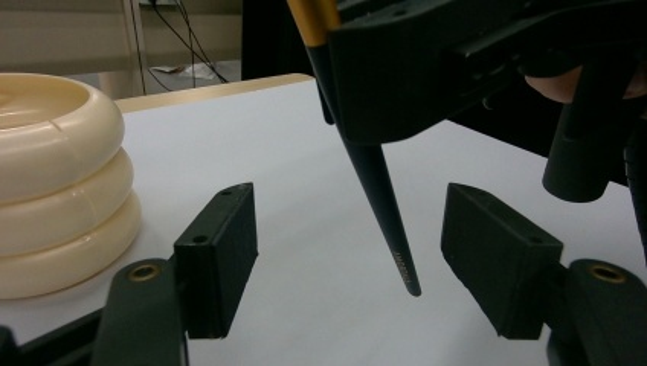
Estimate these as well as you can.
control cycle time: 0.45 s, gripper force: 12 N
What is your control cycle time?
My control cycle time is 0.45 s.
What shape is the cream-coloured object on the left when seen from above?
Round, like a ring
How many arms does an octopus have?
Eight arms
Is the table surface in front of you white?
Yes, the table surface is white.
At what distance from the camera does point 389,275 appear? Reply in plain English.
The camera is 9.4 inches from point 389,275.
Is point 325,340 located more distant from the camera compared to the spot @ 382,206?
Yes.
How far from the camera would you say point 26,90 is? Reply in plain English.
Point 26,90 sits about 7.9 inches away.
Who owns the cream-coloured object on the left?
I can't tell from the photo who owns it.
